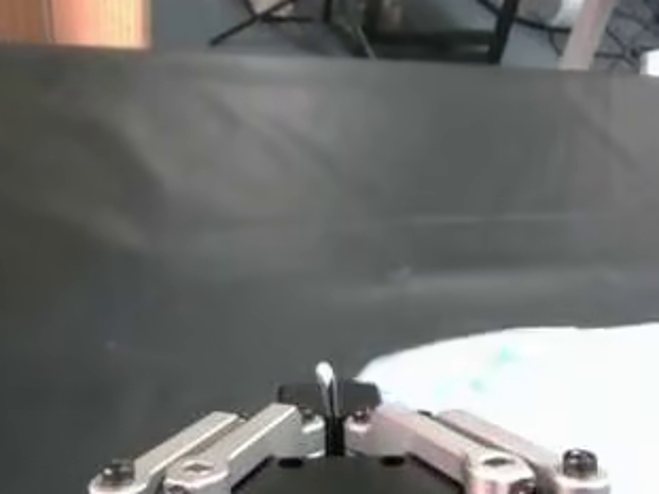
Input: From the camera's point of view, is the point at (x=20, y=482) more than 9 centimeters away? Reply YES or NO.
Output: YES
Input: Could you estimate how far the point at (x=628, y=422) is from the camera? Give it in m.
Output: about 0.26 meters
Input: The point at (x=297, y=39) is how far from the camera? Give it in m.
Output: about 2.30 meters
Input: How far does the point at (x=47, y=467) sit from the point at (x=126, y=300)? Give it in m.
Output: about 0.07 meters
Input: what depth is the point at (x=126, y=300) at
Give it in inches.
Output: about 10 inches
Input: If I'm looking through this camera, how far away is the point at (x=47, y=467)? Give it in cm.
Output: about 19 centimeters
